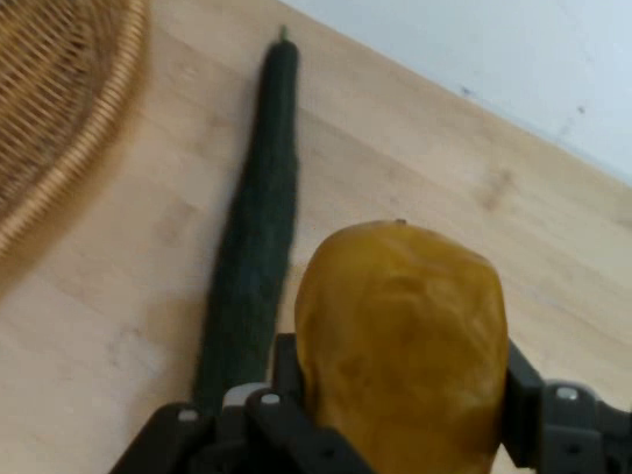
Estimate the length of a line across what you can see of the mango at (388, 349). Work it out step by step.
Actual size: about 4.6 cm
Edge pixels: (297, 349), (508, 349)
Size in pixels = 508 - 297 = 211 px
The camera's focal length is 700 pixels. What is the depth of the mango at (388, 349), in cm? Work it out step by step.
Distance from the camera = focal length * actual size / size in pixels = 700 * 4.6 / 211 = 15.3 cm
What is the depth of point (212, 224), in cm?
36.9
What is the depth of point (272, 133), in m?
0.355
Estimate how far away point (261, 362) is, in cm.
32.5
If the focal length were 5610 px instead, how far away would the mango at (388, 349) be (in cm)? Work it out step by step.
Distance from the camera = focal length * actual size / size in pixels = 5610 * 4.6 / 211 = 122.3 cm
